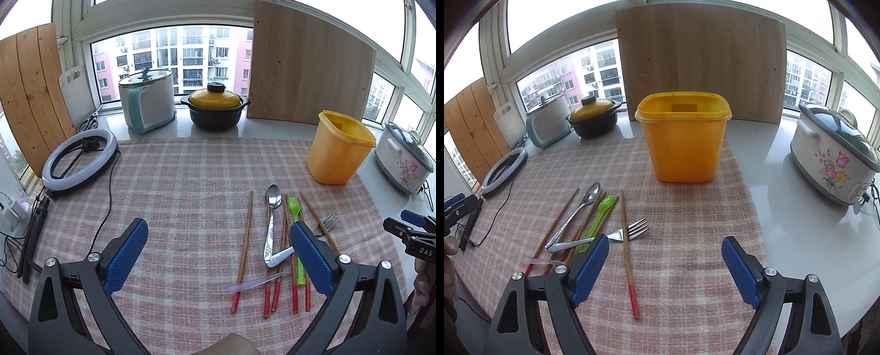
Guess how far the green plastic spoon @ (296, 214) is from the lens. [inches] 11.8
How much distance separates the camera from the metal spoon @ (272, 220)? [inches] 11.2
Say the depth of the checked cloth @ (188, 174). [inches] 14.3
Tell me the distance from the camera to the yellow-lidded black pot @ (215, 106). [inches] 16.8
